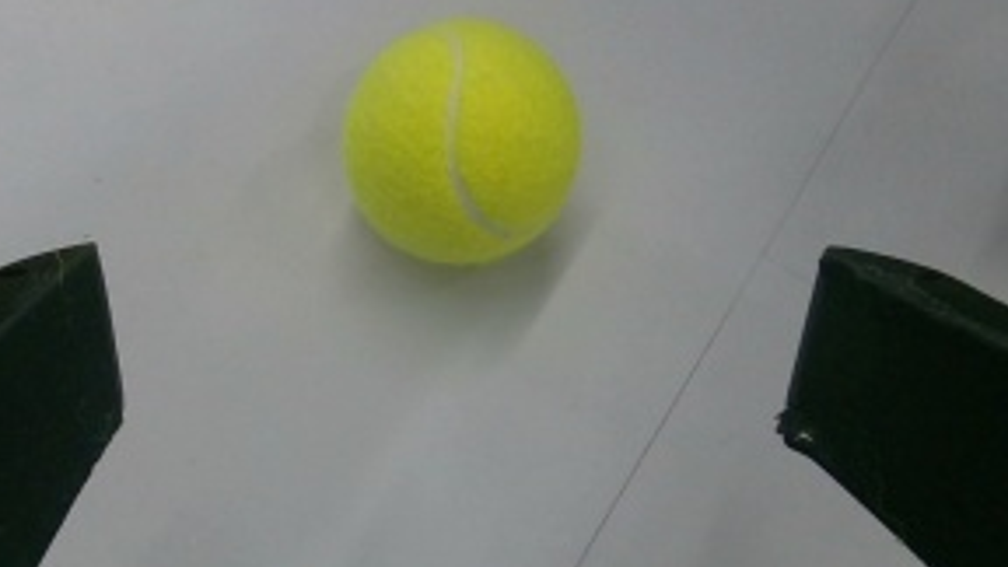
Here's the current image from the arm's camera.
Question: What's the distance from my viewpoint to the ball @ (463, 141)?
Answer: It's 18.4cm away.

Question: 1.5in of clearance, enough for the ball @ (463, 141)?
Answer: No.

